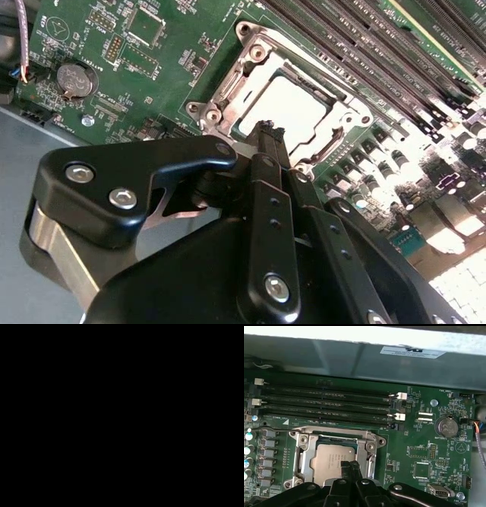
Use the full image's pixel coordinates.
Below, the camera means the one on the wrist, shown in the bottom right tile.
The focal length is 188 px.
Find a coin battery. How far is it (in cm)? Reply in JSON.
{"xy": [445, 427], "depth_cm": 19.1}
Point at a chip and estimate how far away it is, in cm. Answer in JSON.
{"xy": [330, 455], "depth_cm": 18.9}
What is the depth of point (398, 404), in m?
0.185
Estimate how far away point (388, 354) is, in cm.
10.3
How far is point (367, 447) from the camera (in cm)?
19.0
